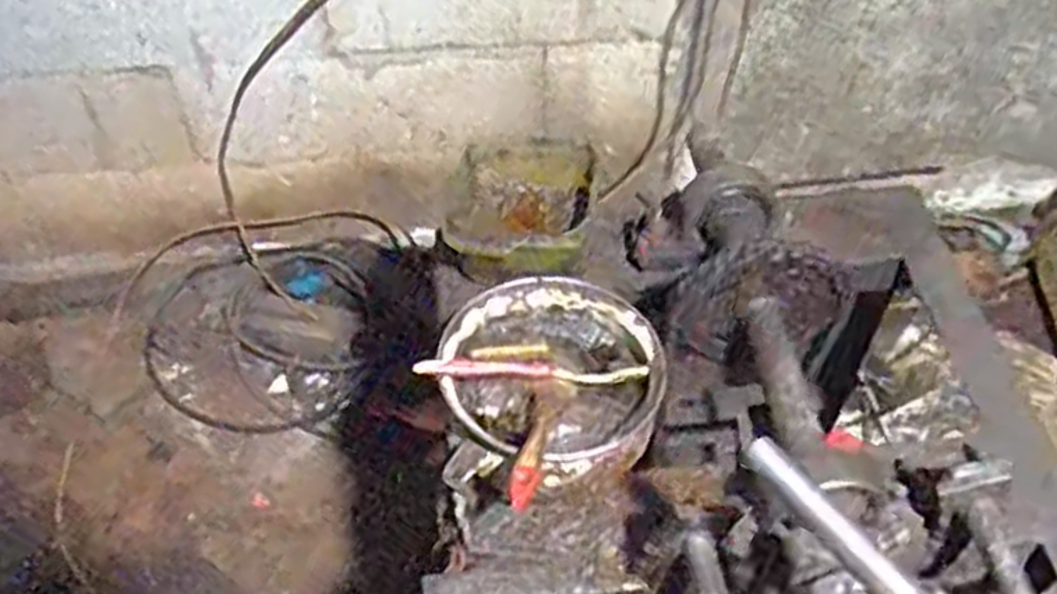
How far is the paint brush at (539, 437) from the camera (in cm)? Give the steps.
Edges: (553, 379), (525, 509)
Physical size across the line of sight ≈ 9.7 cm
Size in pixels = √((553 - 525)² + (509 - 379)²) = 133 px
Focal length ≈ 950 px
Distance from the camera = focal length × physical size / size in pixels = 950 × 9.7 / 133 = 69.3 cm
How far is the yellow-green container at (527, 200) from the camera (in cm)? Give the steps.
Edges: (444, 209), (591, 209)
Physical size across the line of sight ≈ 13.9 cm
Size in pixels = 591 - 444 = 147 px
Distance from the camera = focal length × physical size / size in pixels = 950 × 13.9 / 147 = 89.8 cm
